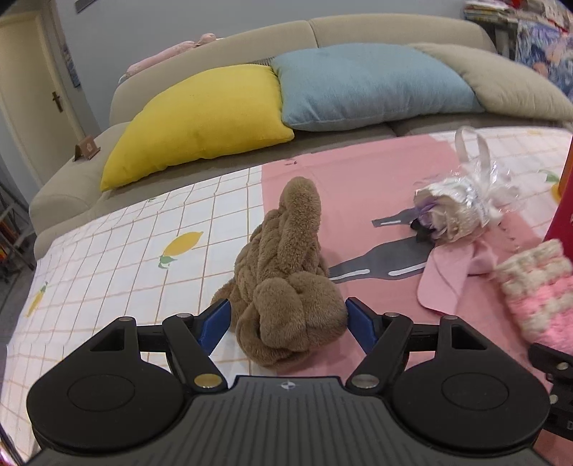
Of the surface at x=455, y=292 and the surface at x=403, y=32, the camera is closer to the surface at x=455, y=292.
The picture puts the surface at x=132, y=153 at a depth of 45.6 cm.
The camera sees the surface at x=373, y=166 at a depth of 34.0 cm.
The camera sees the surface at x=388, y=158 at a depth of 34.7 cm.
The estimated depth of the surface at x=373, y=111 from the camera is 41.7 cm.
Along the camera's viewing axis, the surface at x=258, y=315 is 15.1 cm out.
